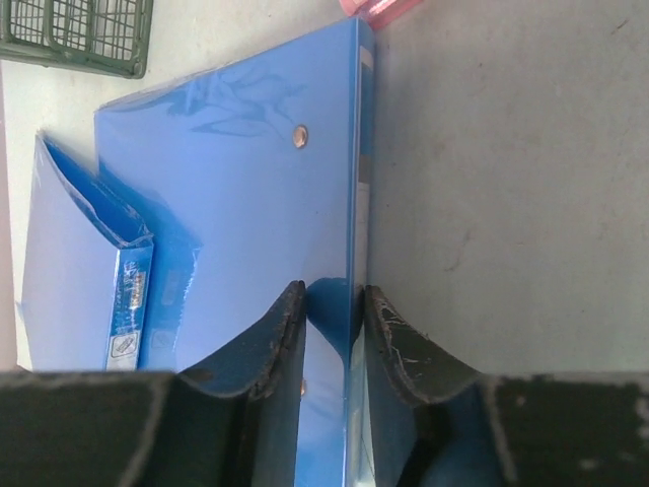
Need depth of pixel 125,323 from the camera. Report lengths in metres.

0.219 metres

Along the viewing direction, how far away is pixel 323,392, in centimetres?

15.3 centimetres

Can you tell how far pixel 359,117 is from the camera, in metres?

0.141 metres

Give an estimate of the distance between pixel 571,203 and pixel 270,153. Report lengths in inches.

4.1 inches

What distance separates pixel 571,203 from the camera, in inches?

4.4 inches

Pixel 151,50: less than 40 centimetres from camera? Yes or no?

Yes

